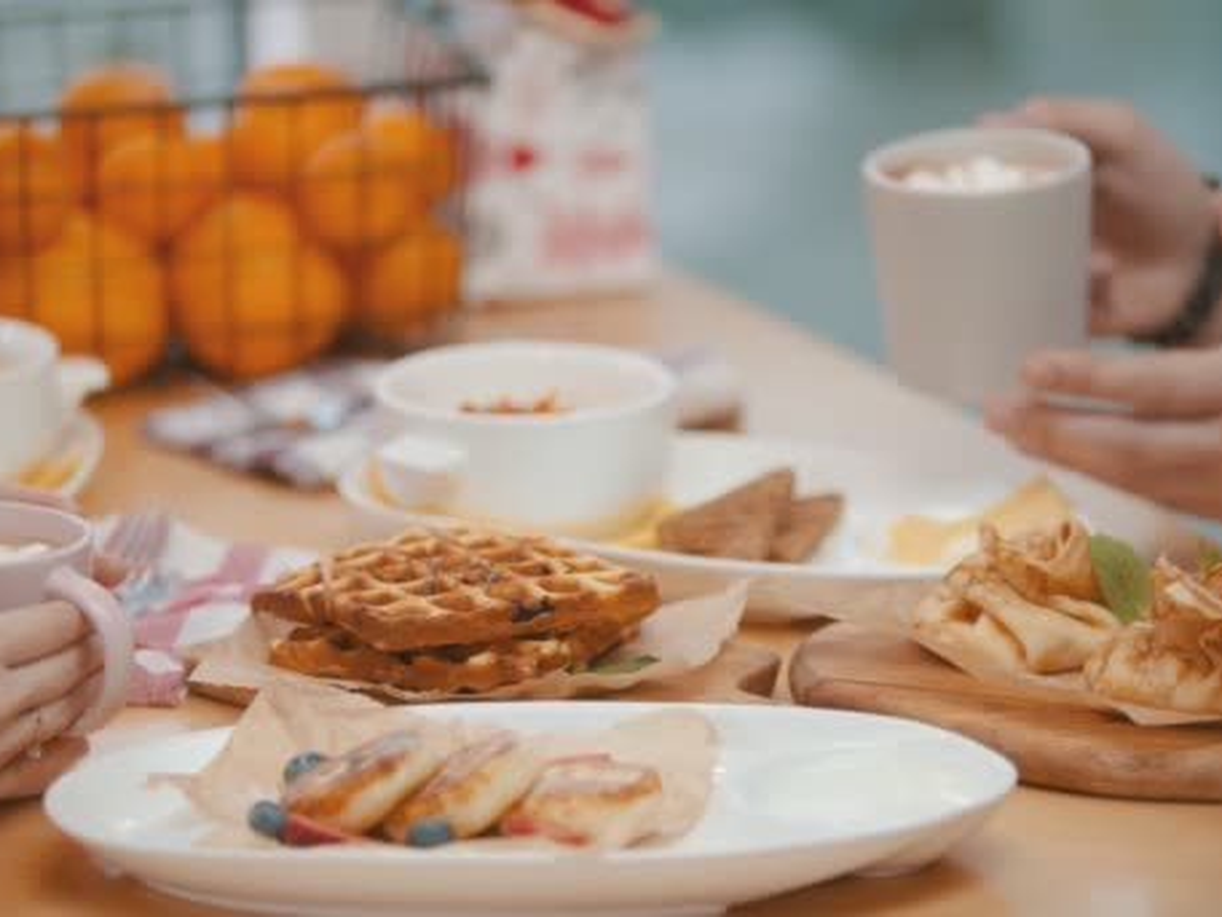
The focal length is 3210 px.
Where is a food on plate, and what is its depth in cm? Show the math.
Location: (456, 609)
Opposite edges: (258, 609), (660, 599)
Span in the image = √((660 - 258)² + (609 - 599)²) = 402 px
Physical span ≈ 14.3 cm
Distance from the camera = focal length × physical span / span in the image = 3210 × 14.3 / 402 = 114.2 cm
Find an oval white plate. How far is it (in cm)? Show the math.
Location: (813, 473)
Opposite edges: (363, 521), (1086, 505)
Span in the image = √((1086 - 363)² + (521 - 505)²) = 723 px
Physical span ≈ 30.8 cm
Distance from the camera = focal length × physical span / span in the image = 3210 × 30.8 / 723 = 136.7 cm
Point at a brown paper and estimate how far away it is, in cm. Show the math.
Location: (657, 639)
Opposite edges: (191, 677), (738, 628)
Span in the image = √((738 - 191)² + (677 - 628)²) = 549 px
Physical span ≈ 20.1 cm
Distance from the camera = focal length × physical span / span in the image = 3210 × 20.1 / 549 = 117.5 cm
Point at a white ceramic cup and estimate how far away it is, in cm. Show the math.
Location: (529, 449)
Opposite edges: (384, 424), (671, 441)
Span in the image = √((671 - 384)² + (441 - 424)²) = 288 px
Physical span ≈ 11.6 cm
Distance from the camera = focal length × physical span / span in the image = 3210 × 11.6 / 288 = 129.3 cm
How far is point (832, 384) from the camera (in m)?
1.617
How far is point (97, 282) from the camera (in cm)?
153.8
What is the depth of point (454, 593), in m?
1.140
